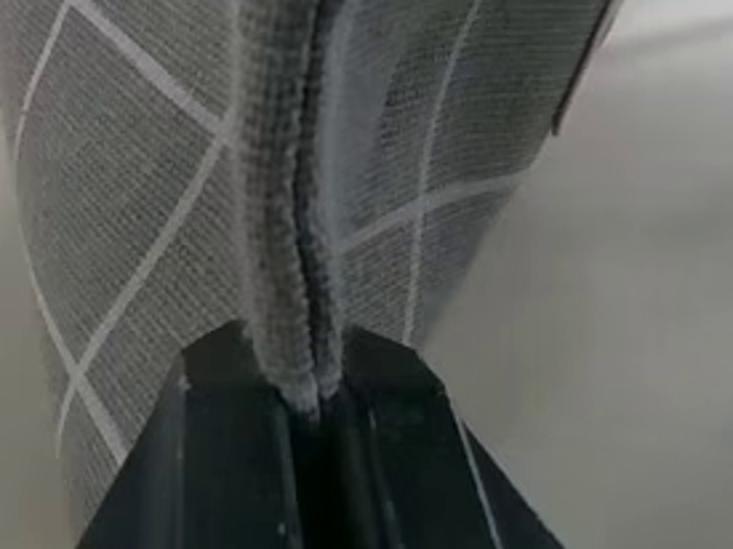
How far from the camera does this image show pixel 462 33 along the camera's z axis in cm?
11.6

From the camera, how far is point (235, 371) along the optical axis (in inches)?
2.92

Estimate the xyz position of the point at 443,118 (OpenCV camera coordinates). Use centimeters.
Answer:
(0.8, -1.8, 12.3)

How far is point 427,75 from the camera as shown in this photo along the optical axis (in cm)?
11.3

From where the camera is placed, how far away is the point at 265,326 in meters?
0.075

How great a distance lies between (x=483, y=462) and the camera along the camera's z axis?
0.235 feet

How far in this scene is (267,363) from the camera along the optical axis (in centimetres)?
7.7

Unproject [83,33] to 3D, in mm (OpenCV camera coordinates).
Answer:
(-37, -31, 133)

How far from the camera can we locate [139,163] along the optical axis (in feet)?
0.392

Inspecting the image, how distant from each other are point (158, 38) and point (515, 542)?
0.075 meters

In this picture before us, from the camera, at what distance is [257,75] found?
70mm

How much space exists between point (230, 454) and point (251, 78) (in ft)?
0.081

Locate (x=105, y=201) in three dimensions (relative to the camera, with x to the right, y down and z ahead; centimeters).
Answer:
(-3.2, -0.9, 12.4)

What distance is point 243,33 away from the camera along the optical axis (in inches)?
2.70
